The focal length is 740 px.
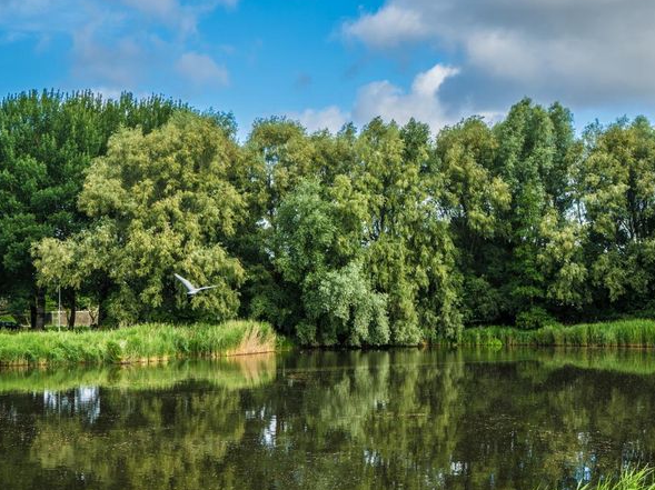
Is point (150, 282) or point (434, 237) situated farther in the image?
point (434, 237)

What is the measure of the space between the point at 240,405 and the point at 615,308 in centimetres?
3130

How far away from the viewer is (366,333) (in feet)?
123

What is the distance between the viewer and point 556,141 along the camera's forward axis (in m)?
47.3

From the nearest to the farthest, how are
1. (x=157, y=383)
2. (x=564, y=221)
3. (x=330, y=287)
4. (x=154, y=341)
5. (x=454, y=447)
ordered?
(x=454, y=447) → (x=157, y=383) → (x=154, y=341) → (x=330, y=287) → (x=564, y=221)

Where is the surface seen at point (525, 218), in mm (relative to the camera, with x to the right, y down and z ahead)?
(11984, -1622, 43915)

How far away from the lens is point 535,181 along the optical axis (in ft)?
146

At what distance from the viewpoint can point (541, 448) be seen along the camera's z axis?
11664mm

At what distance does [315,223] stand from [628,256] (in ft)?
61.3

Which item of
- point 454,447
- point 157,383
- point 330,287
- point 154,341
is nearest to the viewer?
point 454,447

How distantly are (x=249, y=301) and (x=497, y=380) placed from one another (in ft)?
62.2

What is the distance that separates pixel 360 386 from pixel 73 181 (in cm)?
2468

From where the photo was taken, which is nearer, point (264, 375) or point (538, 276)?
point (264, 375)

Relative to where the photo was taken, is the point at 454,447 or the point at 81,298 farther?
the point at 81,298

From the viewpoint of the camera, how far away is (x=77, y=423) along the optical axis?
1523 cm

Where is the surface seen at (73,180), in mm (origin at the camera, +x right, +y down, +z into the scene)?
(-13239, -3328, 40899)

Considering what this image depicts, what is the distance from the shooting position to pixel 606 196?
41.6 metres

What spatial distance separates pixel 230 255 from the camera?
39.6 meters

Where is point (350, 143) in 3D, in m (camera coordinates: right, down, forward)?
(1.41, -5.77, 42.93)

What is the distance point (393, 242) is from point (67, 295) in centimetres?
1826

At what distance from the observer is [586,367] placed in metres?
26.8

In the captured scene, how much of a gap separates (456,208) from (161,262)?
19.5m

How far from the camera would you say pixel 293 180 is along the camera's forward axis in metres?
41.8
